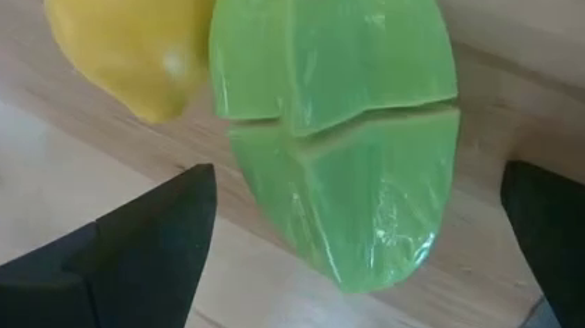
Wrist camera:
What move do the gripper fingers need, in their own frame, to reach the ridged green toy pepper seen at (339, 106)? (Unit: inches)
left: 0.3 in, up: 1.0 in, back: 0.8 in
